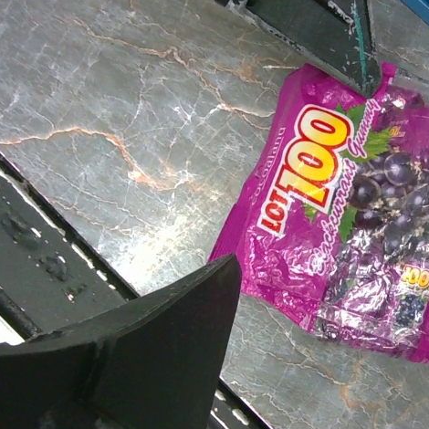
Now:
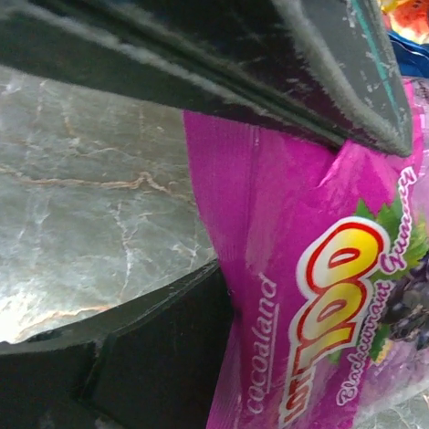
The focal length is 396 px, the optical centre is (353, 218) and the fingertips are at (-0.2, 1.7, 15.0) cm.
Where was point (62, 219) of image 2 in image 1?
[104, 66]
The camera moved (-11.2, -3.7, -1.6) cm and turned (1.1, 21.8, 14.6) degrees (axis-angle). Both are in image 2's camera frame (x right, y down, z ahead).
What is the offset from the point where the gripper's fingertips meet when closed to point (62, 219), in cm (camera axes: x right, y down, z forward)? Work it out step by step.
Same point in image 1: (104, 66)
Lens distortion: small
With the camera's turn undone = (104, 66) rotated by (-1.1, -21.8, -14.6) degrees = (-239, 130)
Shift in x = -239 - 62 = -301 px
Pixels from centre = -239 - 353 = -592 px
Depth = (focal length * move right - pixels from centre * move ahead) / shift = (396 * (-11.2) - (-592) * (-1.6)) / (-301) = (-4435.2 - 947.2) / (-301) = -5382.4 / (-301) = 17.9 cm
Right of the camera ≈ -13.3 cm
Down from the camera ≈ 0.0 cm
Offset = (right, down, depth) - fingertips = (-13.3, 0.0, 17.9) - (-0.2, 1.7, 15.0) = (-13.1, -1.7, 2.9) cm
Between the fingers? no
